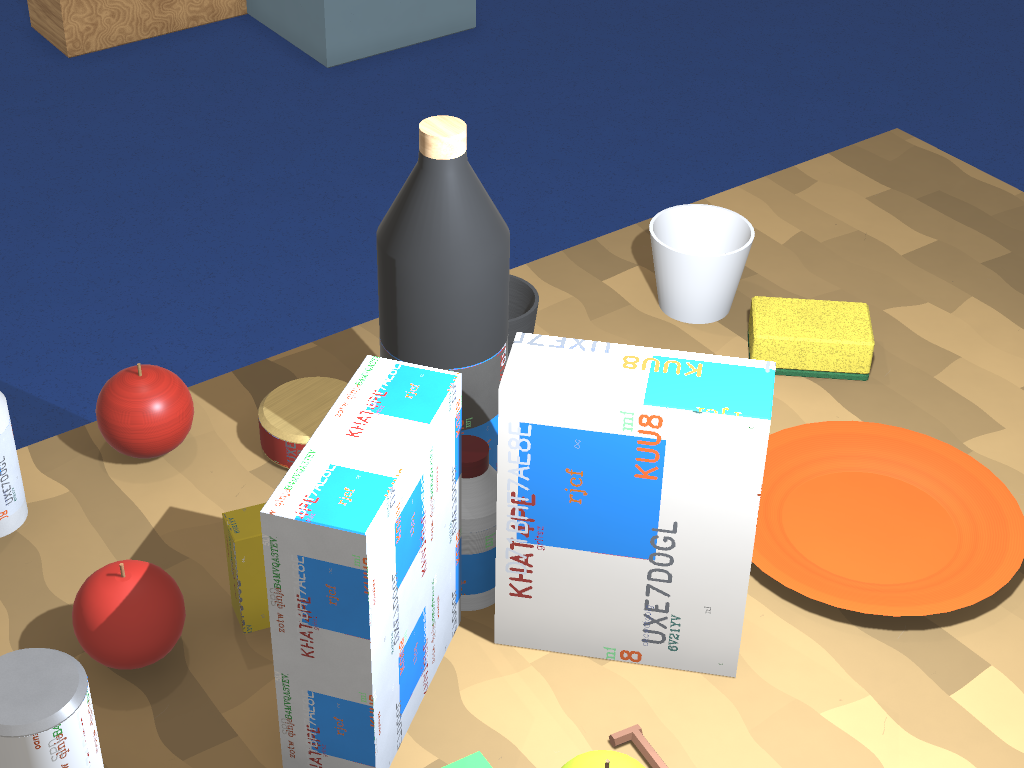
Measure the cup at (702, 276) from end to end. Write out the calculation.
Physical span ≈ 10.8 cm
Endpoints: (702, 204), (702, 323)
Span in the image = 323 - 204 = 119 px
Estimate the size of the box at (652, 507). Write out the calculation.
Physical span ≈ 16.0 cm
Endpoints: (497, 489), (756, 519)
Span in the image = sqrt((756 - 497)^2 + (519 - 489)^2) = 261 px
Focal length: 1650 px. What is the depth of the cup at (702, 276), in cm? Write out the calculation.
Distance from the camera = focal length * physical span / span in the image = 1650 * 10.8 / 119 = 149.7 cm
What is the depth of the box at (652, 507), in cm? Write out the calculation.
Distance from the camera = focal length * physical span / span in the image = 1650 * 16.0 / 261 = 101.1 cm
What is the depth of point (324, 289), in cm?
262.3
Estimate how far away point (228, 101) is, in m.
3.17
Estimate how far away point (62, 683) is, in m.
0.90
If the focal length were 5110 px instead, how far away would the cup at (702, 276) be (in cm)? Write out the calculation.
Distance from the camera = focal length * physical span / span in the image = 5110 * 10.8 / 119 = 463.8 cm
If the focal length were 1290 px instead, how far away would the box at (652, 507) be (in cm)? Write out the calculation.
Distance from the camera = focal length * physical span / span in the image = 1290 * 16.0 / 261 = 79.1 cm
